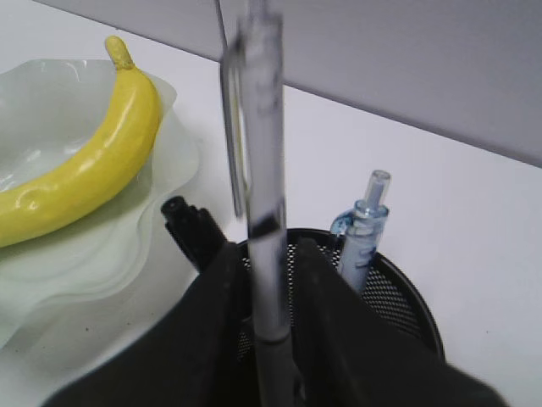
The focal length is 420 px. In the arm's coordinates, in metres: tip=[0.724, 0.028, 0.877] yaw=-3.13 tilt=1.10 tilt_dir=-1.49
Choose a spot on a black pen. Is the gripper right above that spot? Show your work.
Black pen: pixel (190, 221)
Going straight down, the gripper lands at: (268, 275)
Offset right in the image ~ -0.023 m
Offset up in the image ~ 0.016 m
Image right, in the arm's axes = (cos(yaw), sin(yaw)) = (cos(-3.13), sin(-3.13)) = (-1.000, -0.012)
Image up, in the arm's axes = (-sin(yaw), cos(yaw)) = (0.012, -1.000)
Move = offset right * image right + offset up * image up = -0.023 * (-1.000, -0.012) + 0.016 * (0.012, -1.000) = (0.023, -0.016) m
Target = tip + move = (0.724, 0.028) + (0.023, -0.016) = (0.747, 0.012) m
Distance to move = sqrt(0.023**2 + (-0.016)**2) = 0.028 m
Lined up (within 0.02 m)? 0.028 >= 0.02, so no
